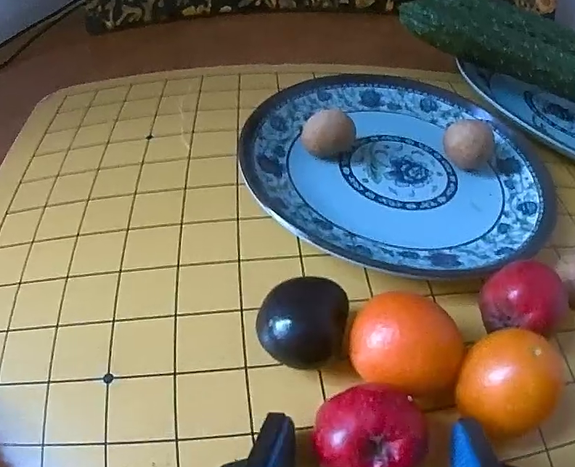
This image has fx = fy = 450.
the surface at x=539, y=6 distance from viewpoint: 0.375 meters
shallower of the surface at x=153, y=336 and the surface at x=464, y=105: The surface at x=153, y=336
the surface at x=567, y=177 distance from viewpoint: 0.204 meters
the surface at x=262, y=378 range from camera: 0.126 meters
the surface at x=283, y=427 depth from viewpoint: 0.100 meters
